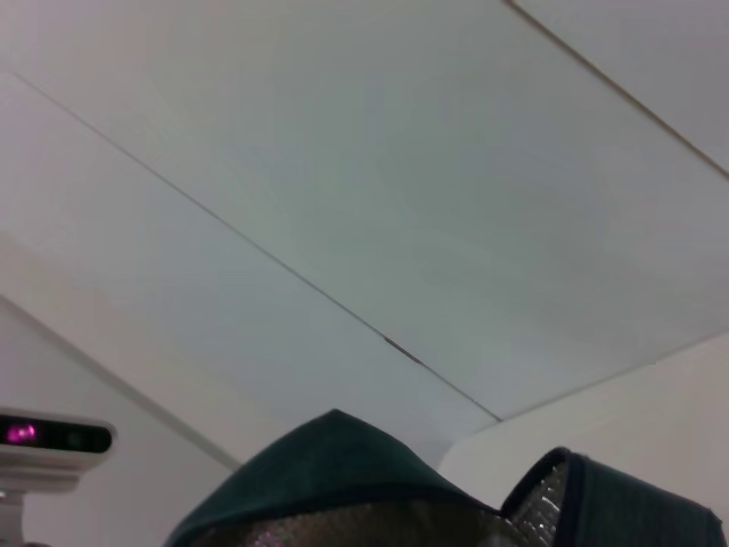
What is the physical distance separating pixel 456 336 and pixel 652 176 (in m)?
0.245

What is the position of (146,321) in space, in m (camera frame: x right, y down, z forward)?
(-0.311, 0.064, 0.955)

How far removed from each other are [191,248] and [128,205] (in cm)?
7.9

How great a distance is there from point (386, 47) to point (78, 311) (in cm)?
82.4

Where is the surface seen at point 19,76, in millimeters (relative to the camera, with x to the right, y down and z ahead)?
(-320, -180, 633)

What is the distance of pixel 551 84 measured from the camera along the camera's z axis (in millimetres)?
393

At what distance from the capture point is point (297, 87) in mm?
475

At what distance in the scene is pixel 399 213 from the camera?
52.1cm

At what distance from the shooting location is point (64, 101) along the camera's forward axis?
62.8 cm

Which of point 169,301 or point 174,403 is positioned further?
point 174,403

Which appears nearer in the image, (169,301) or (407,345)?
(407,345)

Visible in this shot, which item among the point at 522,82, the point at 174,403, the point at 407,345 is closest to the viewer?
the point at 522,82

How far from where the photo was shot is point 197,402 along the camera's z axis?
1.124 m

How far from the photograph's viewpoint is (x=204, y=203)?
642 millimetres

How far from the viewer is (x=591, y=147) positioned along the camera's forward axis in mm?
412

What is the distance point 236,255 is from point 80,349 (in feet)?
2.262

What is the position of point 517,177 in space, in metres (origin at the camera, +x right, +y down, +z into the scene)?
(0.095, -0.064, 0.450)

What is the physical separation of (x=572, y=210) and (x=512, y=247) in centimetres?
6.0

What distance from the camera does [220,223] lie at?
65.4 cm

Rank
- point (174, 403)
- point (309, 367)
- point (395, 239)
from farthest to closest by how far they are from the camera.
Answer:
point (174, 403) → point (309, 367) → point (395, 239)

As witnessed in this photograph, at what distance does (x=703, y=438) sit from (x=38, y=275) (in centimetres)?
91.8

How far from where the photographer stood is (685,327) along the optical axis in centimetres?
48.7

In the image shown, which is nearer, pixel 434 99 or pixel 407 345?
pixel 434 99
